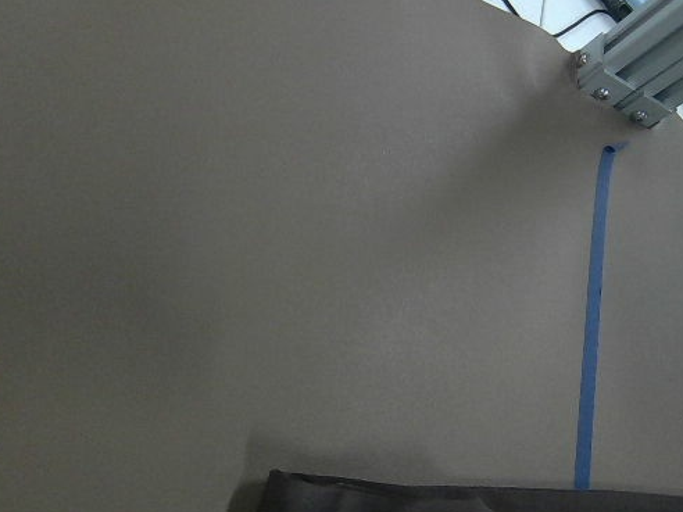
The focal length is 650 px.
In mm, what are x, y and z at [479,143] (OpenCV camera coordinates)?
(79, -64, 366)

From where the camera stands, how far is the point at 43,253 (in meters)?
0.26

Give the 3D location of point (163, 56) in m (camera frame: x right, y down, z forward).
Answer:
(-0.082, -0.092, 0.304)

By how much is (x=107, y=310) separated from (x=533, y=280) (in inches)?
8.55

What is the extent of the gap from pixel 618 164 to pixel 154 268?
299 mm

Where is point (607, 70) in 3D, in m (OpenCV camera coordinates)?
(0.164, -0.115, 0.392)

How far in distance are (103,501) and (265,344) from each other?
0.08 meters

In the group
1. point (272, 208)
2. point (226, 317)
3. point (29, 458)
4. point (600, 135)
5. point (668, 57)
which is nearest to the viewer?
point (29, 458)

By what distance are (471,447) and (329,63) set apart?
207 mm

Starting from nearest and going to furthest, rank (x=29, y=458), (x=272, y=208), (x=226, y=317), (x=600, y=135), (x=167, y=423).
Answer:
1. (x=29, y=458)
2. (x=167, y=423)
3. (x=226, y=317)
4. (x=272, y=208)
5. (x=600, y=135)

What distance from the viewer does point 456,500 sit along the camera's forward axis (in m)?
0.29

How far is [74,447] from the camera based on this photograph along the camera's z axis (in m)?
0.24

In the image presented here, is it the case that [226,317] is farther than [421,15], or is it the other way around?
[421,15]

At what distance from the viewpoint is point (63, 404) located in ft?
0.79

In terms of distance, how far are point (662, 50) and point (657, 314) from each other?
0.16m

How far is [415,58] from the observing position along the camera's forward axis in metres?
0.37

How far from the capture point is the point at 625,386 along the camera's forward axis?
351 millimetres

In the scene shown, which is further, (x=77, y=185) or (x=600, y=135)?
(x=600, y=135)

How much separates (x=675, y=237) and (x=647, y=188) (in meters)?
0.04

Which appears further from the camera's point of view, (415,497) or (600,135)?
(600,135)

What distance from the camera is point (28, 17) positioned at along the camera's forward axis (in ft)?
0.93

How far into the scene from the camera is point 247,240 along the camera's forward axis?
0.951 ft

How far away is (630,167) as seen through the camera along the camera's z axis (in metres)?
0.41
